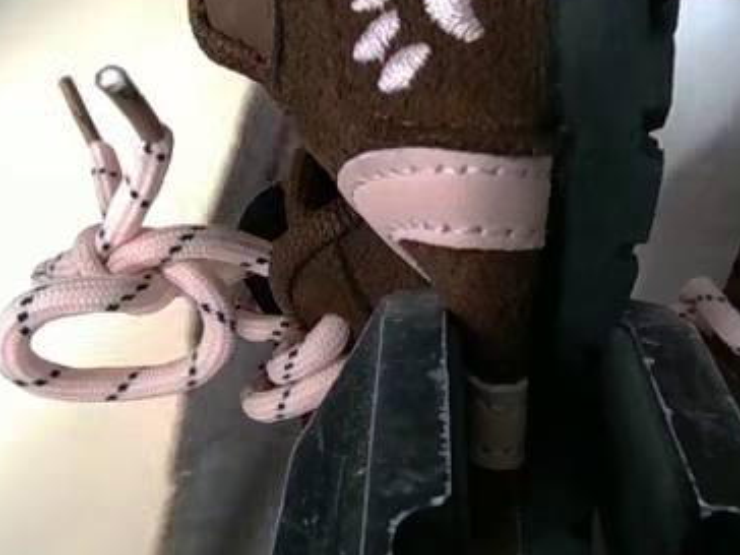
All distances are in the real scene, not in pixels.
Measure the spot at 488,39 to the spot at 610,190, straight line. 1.7 cm.
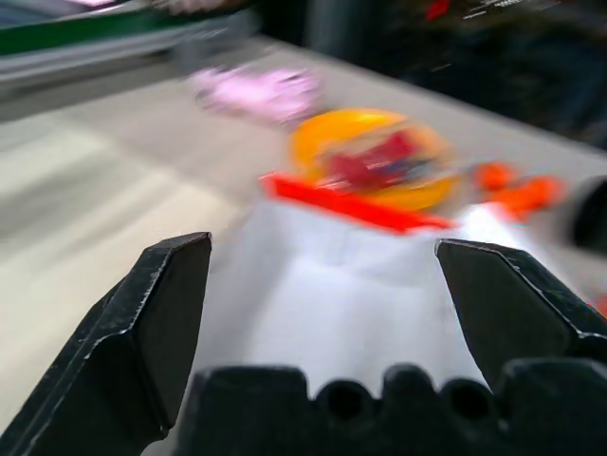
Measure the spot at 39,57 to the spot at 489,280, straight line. 47.9 cm.
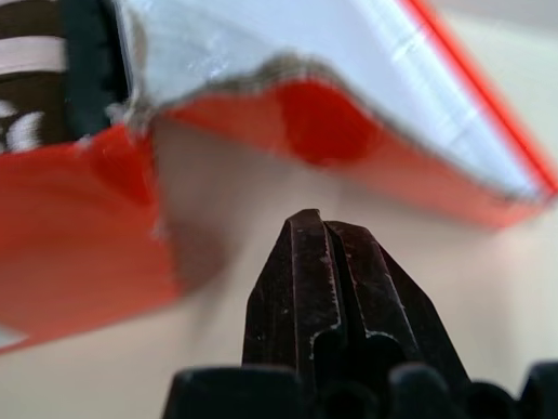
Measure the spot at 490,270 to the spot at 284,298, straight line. 10.1 cm.
